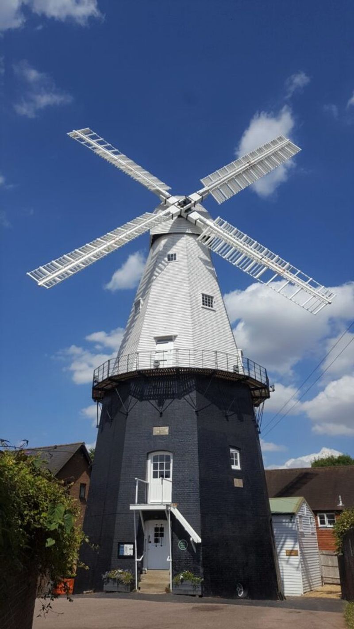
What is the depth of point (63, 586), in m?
7.27
